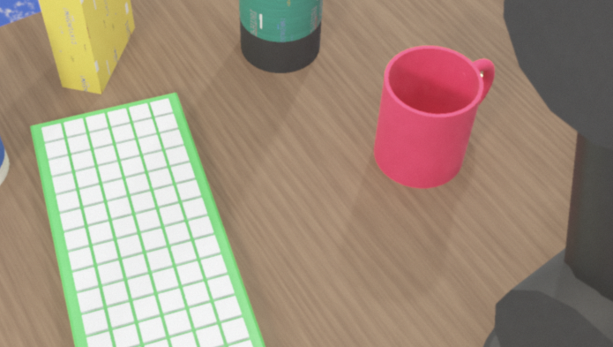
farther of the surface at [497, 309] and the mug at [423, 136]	The mug at [423, 136].
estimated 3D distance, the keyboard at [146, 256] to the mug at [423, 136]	23 cm.
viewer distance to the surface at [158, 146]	73 cm.
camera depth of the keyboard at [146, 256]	66 cm.
